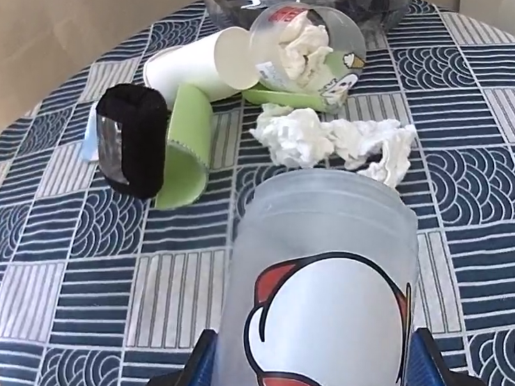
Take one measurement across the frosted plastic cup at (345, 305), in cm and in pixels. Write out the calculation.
True size: about 4.9 cm
Endpoints: (225, 291), (411, 314)
Size in the image = sqrt((411 - 225)^2 + (314 - 291)^2) = 187 px
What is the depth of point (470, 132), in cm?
32.6
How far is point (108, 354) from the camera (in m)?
0.26
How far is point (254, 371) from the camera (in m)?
0.09
